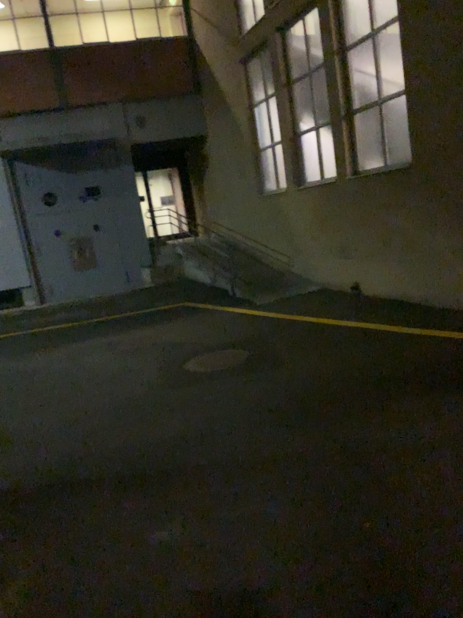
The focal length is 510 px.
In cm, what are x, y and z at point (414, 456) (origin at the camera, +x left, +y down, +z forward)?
(-106, 89, 296)

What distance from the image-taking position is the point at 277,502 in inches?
107

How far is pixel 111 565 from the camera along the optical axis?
7.97ft

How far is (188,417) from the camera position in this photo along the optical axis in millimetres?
4164

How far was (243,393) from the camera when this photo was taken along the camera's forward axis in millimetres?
4500

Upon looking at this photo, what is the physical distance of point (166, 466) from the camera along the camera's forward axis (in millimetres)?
3369

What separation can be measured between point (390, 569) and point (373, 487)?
2.07ft

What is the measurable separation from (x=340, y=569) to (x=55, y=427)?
118 inches

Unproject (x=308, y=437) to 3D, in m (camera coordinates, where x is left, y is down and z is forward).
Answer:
(-0.52, 0.90, 3.44)

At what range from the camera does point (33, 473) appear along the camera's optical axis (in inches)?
140

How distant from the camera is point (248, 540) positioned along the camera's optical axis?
2439mm

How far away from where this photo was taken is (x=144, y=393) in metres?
4.97

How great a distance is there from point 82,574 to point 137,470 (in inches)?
39.0

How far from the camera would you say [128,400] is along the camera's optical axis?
15.9 feet

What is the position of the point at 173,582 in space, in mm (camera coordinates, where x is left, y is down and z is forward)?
(249, 1223, 2244)

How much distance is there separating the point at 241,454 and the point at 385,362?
6.30 feet
